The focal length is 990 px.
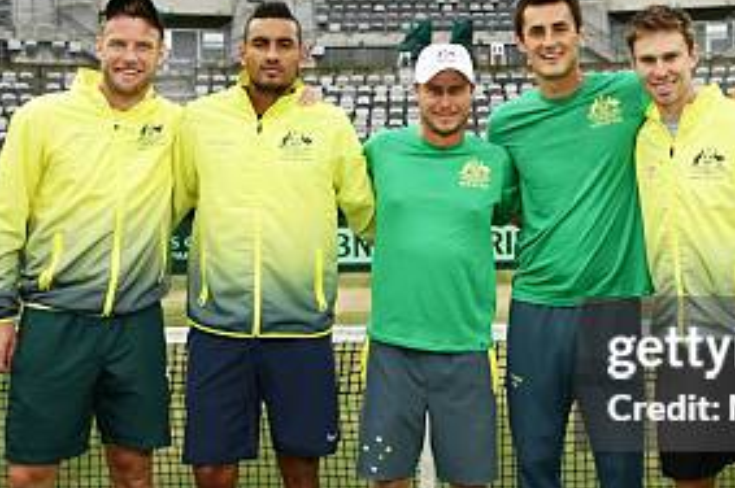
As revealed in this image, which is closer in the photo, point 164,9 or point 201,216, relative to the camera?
point 201,216

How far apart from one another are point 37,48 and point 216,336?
36.3 metres

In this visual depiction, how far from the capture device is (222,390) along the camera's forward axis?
14.2 ft

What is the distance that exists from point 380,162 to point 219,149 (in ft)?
2.34

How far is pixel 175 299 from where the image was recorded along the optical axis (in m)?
18.8

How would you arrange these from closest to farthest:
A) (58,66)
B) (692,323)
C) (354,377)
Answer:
(692,323) → (354,377) → (58,66)

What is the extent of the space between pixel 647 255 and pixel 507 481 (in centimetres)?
320

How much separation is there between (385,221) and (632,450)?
1450 millimetres

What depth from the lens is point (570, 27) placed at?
427 cm

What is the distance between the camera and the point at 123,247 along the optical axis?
4332mm

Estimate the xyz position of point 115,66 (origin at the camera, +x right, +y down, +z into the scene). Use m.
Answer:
(-1.10, -0.78, 4.38)

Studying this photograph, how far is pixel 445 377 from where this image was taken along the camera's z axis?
14.0 feet

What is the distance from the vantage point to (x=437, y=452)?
430 centimetres

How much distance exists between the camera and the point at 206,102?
14.7ft

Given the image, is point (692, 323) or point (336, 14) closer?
point (692, 323)

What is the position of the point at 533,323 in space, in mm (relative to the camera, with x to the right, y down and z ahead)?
(724, 342, 4275)

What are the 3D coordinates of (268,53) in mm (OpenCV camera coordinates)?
(-430, -842, 4355)

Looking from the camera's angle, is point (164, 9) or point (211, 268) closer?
point (211, 268)

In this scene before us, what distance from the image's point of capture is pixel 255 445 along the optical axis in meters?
4.41

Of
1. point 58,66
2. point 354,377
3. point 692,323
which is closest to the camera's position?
point 692,323

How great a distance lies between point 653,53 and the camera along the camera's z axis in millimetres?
4047

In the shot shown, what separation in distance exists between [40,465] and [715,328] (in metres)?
2.87

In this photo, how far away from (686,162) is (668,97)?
289mm
